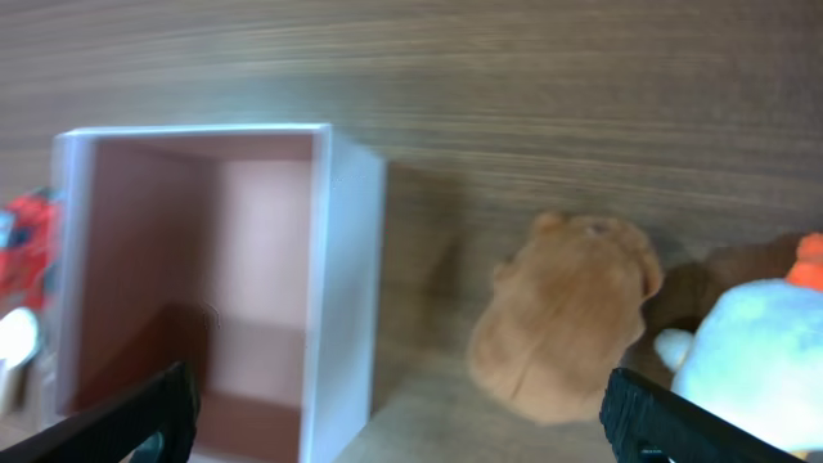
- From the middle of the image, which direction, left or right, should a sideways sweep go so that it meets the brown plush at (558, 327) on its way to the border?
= right
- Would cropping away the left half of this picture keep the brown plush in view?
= yes
